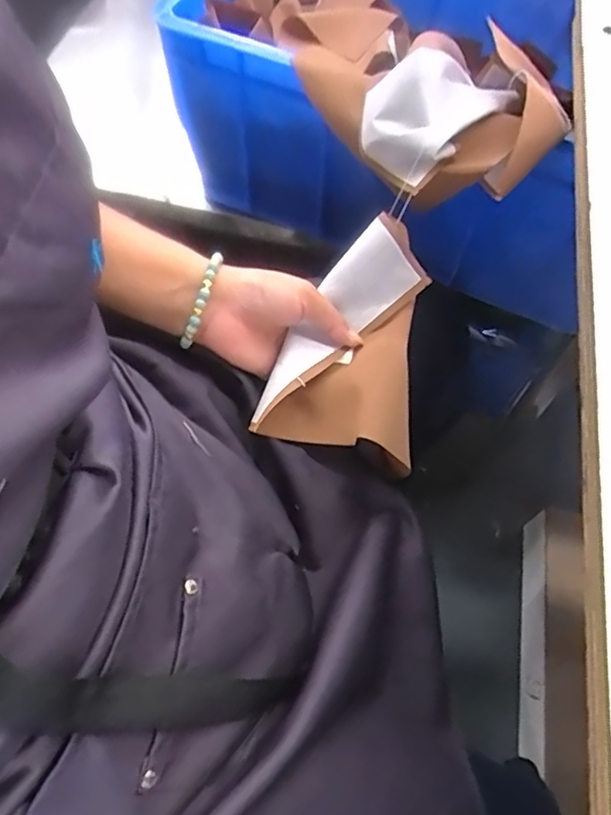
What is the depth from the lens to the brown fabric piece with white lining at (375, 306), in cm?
44.2
